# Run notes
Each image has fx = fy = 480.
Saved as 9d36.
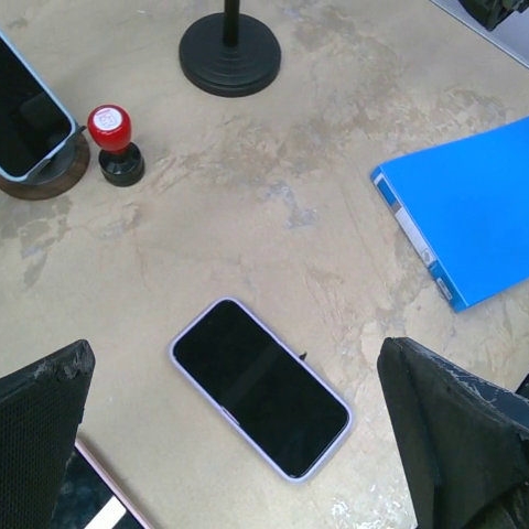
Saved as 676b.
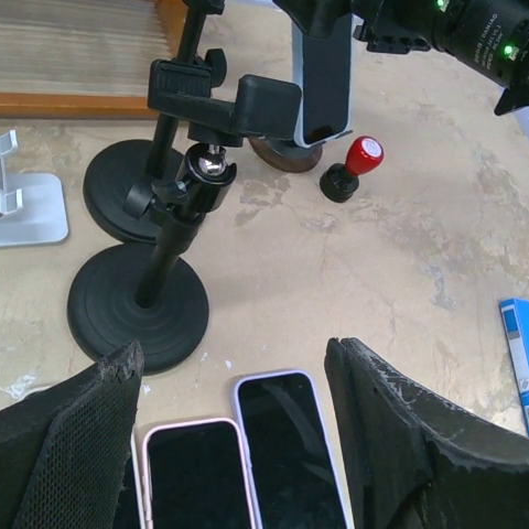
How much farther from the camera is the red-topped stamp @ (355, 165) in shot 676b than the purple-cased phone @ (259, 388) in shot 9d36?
108 millimetres
